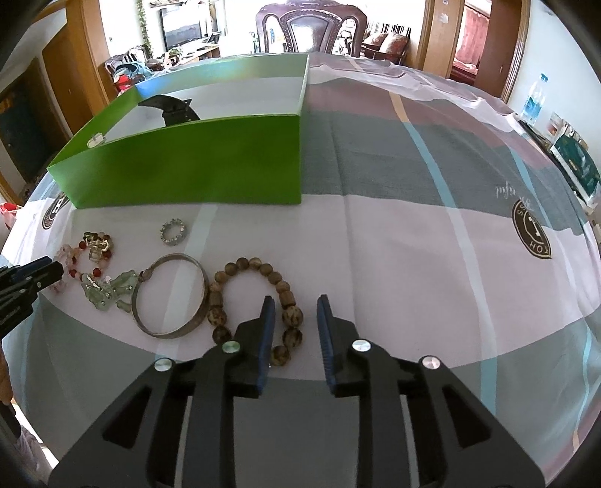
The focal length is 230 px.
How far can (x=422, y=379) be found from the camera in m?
0.058

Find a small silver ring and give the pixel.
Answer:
(173, 232)

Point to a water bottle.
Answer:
(533, 98)

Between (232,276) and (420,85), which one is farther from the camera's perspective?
(420,85)

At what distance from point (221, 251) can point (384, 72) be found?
56.8 cm

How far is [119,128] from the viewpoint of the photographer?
0.232 meters

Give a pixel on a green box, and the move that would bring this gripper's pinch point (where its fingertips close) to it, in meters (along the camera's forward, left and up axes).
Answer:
[195,161], offset (0.009, 0.069, 0.092)

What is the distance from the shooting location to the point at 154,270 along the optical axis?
0.475 feet

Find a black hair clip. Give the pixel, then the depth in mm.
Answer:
[171,109], 129 mm

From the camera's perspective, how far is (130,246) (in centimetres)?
15.6

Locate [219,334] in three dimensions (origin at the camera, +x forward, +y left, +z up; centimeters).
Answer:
(11.9, 4.4, -5.1)

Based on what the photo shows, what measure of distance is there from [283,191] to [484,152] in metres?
0.301

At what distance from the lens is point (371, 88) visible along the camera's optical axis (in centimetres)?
29.8

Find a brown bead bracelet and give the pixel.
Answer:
(255, 296)

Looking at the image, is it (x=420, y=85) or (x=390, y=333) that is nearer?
(x=390, y=333)

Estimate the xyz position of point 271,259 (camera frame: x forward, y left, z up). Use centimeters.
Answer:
(15.0, 1.7, -1.0)

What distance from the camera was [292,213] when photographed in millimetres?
171

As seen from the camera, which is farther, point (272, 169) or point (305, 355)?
point (272, 169)

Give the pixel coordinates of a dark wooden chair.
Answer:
(311, 26)

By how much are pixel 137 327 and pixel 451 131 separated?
0.418m

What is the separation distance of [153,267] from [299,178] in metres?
0.122

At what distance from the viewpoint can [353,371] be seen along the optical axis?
0.068m

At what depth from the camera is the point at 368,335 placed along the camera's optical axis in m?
0.121
